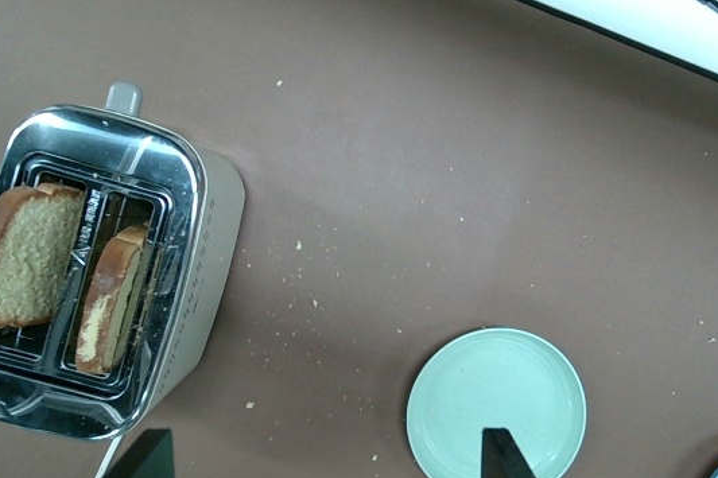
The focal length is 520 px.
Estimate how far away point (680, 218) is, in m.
0.591
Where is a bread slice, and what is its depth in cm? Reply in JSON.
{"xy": [27, 232], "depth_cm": 36.2}
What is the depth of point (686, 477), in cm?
60.4
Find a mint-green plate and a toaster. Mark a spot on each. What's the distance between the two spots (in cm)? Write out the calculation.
Mint-green plate: at (497, 377), depth ≈ 58.5 cm
Toaster: at (140, 175), depth ≈ 38.4 cm
Gap across the image ≈ 37.4 cm
Depth gap = 58.5 − 38.4 = 20.1 cm
Total distance = √(gap across the image² + depth gap²) = √(37.4² + 20.1²) = 42.5 cm
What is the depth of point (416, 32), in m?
0.570
